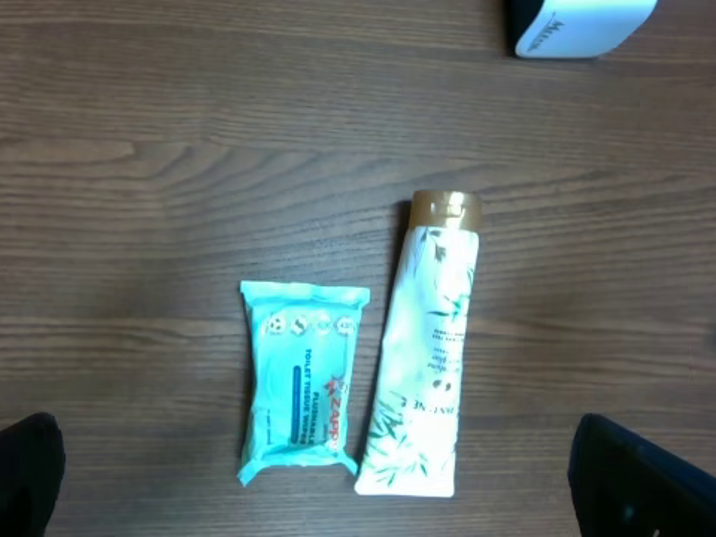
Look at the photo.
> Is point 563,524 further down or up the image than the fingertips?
In the image, point 563,524 appears further down.
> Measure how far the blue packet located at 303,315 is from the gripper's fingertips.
0.225 m, roughly.
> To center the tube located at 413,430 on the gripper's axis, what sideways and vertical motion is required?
It's 0.069 m right and 0.161 m down in the gripper's frame.
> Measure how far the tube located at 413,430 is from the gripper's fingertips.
0.242 m, roughly.
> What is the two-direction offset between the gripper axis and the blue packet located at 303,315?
Go 0.003 m left and 0.095 m down.
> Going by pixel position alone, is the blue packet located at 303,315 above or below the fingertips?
The blue packet located at 303,315 appears above the fingertips in the image.
